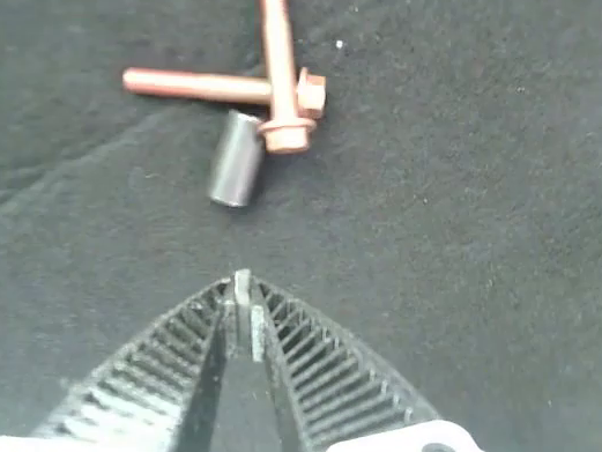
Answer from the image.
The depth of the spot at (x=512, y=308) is 22 cm.
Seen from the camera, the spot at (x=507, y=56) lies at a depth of 21 cm.
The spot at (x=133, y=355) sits 10 cm from the camera.
